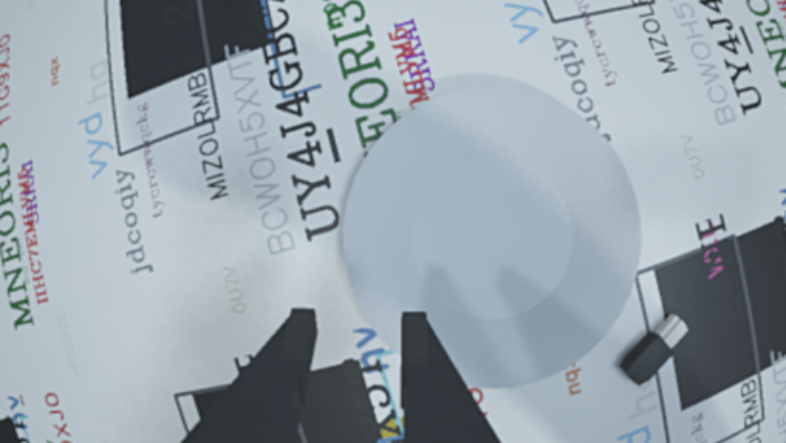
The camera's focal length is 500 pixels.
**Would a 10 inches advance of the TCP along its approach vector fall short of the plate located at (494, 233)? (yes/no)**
no

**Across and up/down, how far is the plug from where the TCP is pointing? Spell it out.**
six inches to the right; three inches down

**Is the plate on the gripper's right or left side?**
right

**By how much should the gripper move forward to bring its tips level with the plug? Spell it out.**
three inches

